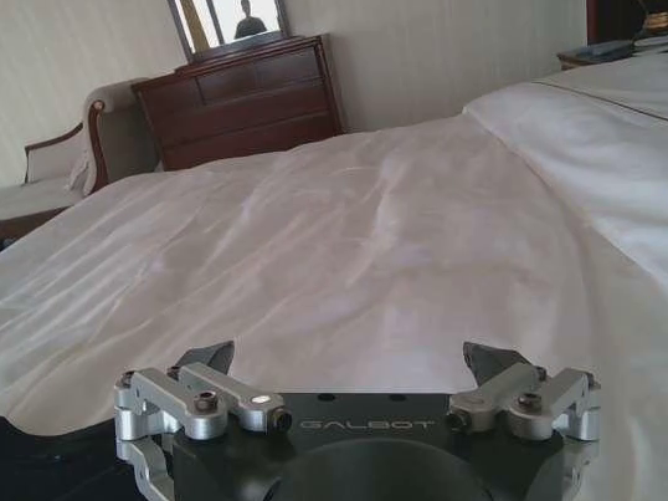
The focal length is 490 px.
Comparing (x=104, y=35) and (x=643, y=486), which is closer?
(x=643, y=486)

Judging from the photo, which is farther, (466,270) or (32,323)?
(32,323)

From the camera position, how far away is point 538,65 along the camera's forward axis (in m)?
3.037

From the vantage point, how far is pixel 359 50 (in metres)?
3.083

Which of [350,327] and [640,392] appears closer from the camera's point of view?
[640,392]

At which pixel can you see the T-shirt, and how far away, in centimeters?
(22,480), 40.9 centimeters

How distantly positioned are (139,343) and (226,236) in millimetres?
300

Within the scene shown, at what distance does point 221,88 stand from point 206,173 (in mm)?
1692

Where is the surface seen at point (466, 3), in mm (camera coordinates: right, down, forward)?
(807, -1509, 2919)

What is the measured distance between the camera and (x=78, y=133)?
10.911 ft

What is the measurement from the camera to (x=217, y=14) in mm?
3013

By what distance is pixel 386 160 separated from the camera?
1041mm

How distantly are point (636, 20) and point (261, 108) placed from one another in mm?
2201

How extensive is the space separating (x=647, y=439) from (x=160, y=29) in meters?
3.449

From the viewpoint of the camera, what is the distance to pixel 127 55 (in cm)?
318.2

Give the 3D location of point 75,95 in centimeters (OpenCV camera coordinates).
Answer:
(-180.7, -108.6, 332.0)

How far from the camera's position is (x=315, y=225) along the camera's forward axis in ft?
2.582

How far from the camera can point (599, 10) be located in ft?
9.054
